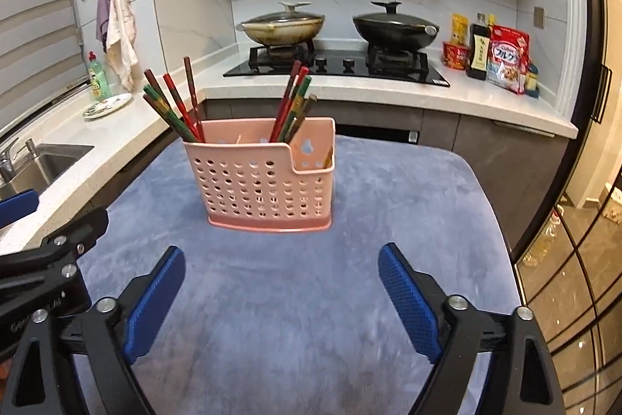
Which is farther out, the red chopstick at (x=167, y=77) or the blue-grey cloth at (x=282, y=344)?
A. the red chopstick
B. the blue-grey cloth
A
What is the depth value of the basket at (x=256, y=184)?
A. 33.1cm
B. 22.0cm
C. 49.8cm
A
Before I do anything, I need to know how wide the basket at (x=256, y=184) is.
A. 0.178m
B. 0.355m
A
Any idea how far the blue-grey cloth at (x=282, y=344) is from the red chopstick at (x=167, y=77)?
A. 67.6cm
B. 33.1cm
B
